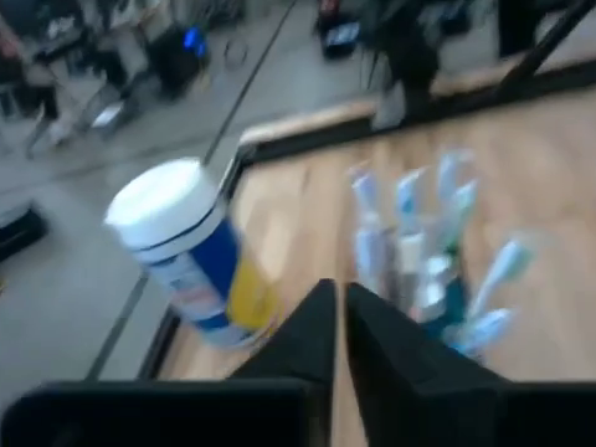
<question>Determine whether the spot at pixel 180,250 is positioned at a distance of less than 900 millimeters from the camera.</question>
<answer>yep</answer>
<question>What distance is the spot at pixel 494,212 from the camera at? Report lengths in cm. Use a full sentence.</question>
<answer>From the lens, the spot at pixel 494,212 is about 50.4 centimeters away.</answer>
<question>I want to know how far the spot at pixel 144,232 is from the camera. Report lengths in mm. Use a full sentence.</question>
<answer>The spot at pixel 144,232 is at a depth of 364 millimeters.</answer>
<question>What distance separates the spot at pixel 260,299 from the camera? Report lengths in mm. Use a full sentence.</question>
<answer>In camera coordinates, the spot at pixel 260,299 has a depth of 470 millimeters.</answer>
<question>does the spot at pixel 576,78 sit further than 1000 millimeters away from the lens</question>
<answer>nope</answer>
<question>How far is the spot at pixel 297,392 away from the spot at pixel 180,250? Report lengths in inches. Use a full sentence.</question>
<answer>As the crow flies, the spot at pixel 297,392 to the spot at pixel 180,250 is 14.7 inches.</answer>
